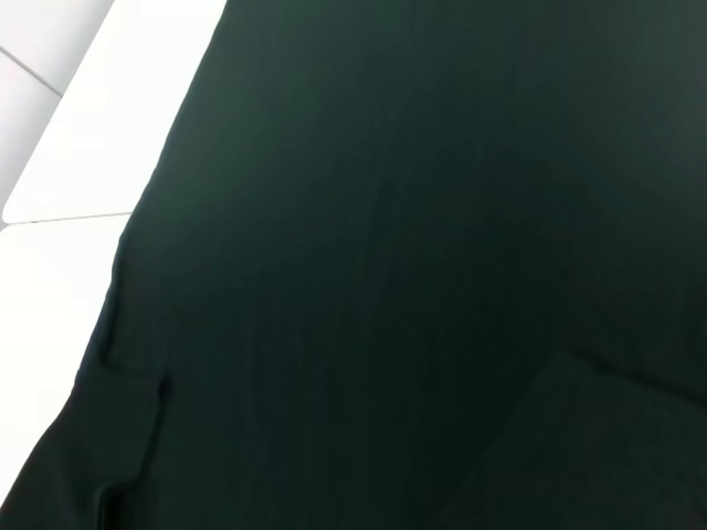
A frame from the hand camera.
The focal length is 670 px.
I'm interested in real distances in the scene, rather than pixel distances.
Estimate the distance that separates pixel (498, 161) and pixel (355, 226). Roughly 105 millimetres.
What depth does the camera see pixel (401, 199) at? 442 millimetres, roughly.
I want to know how far pixel (73, 463) is from pixel (391, 112). Around 343 millimetres, point to point.
